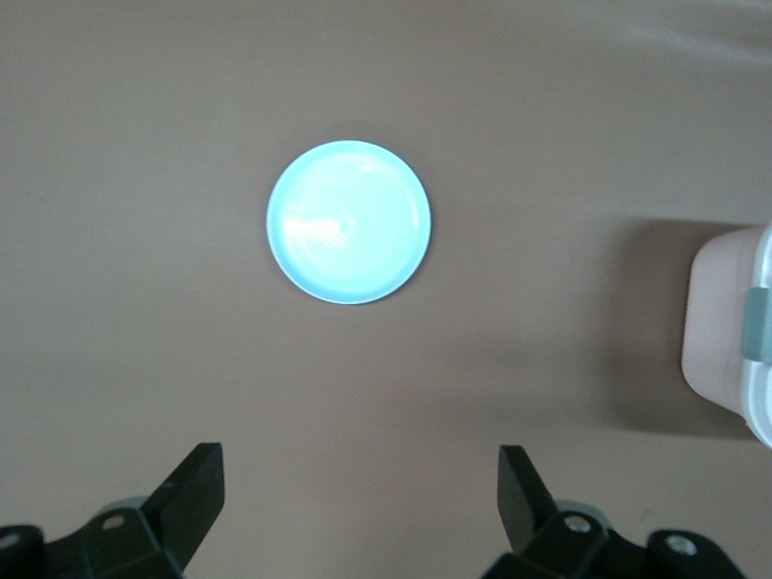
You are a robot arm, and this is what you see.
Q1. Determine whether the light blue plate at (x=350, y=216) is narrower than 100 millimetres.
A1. no

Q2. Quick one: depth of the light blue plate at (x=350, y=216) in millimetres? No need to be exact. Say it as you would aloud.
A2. five hundred forty-two millimetres

